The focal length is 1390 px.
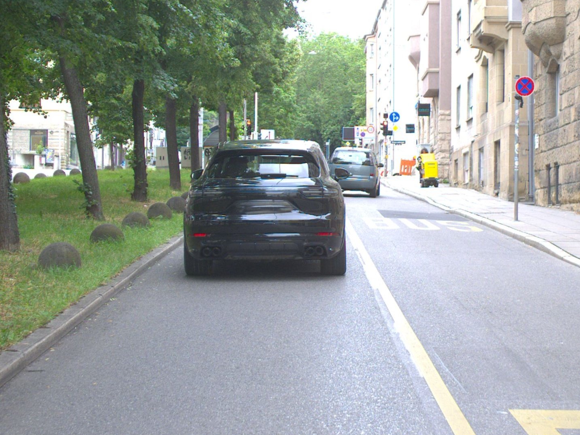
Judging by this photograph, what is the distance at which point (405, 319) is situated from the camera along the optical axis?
13070 millimetres

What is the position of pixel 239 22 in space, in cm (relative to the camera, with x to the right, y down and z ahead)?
(-121, -464, 3325)

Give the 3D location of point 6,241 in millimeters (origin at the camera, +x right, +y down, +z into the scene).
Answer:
(-3786, 323, 18665)

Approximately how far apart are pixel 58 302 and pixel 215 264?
387 cm

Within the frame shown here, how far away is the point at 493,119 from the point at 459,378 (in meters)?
39.4

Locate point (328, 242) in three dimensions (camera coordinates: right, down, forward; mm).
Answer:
(435, 279, 15686)

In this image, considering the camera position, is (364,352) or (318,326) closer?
(364,352)

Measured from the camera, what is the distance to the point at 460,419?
837cm

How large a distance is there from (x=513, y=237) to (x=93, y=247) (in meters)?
9.07

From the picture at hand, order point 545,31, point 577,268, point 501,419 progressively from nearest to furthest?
point 501,419
point 577,268
point 545,31

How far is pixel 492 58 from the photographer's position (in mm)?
49348

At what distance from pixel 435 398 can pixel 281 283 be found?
740 cm

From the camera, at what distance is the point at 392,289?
15.7 m

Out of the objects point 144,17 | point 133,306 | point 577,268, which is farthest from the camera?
point 144,17

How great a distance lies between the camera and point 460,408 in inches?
339

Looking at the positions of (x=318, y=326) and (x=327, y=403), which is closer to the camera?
(x=327, y=403)

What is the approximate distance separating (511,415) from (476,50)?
4621 centimetres

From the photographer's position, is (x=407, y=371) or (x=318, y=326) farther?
(x=318, y=326)

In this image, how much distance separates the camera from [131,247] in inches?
745

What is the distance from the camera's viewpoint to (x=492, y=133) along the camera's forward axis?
4865 cm

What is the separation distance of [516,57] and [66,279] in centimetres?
3038

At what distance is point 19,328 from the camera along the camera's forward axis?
36.1 ft

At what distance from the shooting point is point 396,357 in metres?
10.6
